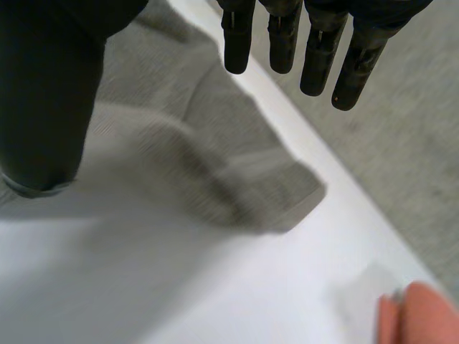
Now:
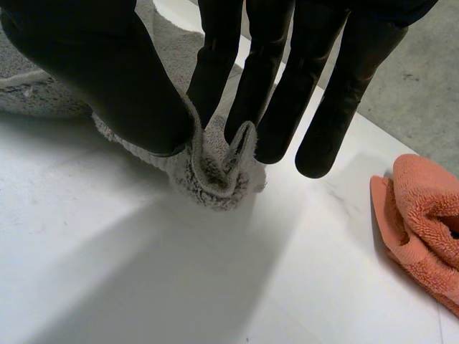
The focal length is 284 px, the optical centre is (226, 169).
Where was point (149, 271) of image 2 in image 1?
out of view
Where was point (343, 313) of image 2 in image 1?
out of view
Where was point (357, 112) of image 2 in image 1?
[378, 209]
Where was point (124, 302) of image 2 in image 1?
out of view
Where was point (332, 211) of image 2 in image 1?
[338, 334]
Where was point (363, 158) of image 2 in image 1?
[376, 268]
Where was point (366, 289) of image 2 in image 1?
out of view
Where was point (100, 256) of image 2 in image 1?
out of view
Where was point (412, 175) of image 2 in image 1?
[430, 321]
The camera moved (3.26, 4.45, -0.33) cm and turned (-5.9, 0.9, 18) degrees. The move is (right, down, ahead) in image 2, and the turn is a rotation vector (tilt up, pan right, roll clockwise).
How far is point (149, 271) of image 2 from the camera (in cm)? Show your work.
Match in image 1: out of view, so can't triangulate
Estimated depth: about 14.7 cm
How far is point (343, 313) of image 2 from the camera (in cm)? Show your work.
Match in image 1: out of view, so can't triangulate
Estimated depth: about 18.2 cm
